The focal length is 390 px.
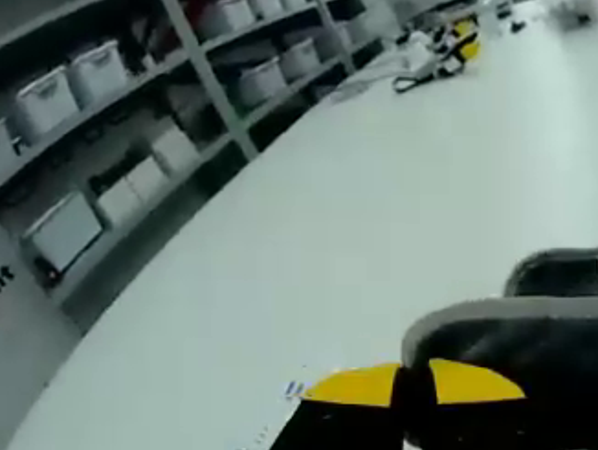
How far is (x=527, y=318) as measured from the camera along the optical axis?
0.338 feet

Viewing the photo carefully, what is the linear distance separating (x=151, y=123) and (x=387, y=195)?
2484 millimetres

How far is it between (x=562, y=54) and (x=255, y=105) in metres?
2.46

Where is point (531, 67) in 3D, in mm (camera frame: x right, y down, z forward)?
(417, -294, 583)

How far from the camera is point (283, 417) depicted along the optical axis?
11.07 inches

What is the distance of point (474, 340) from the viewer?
4.42 inches

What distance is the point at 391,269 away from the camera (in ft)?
1.17

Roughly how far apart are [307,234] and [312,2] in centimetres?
309.9

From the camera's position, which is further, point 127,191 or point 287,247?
point 127,191

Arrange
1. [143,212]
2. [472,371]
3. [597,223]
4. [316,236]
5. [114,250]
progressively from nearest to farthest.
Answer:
[472,371]
[597,223]
[316,236]
[143,212]
[114,250]

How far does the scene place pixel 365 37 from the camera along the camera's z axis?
3805 millimetres

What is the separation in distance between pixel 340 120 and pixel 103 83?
4.706 feet

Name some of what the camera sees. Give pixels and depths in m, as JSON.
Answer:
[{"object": "white tabletop", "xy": [510, 164], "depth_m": 0.377}]

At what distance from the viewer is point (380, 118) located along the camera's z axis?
76.6 centimetres

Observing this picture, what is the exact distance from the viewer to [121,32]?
92.20 inches

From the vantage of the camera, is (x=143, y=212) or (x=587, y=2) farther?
(x=143, y=212)

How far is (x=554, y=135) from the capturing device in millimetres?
372

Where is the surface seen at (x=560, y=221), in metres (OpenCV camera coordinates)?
(0.213, 0.000, 0.270)
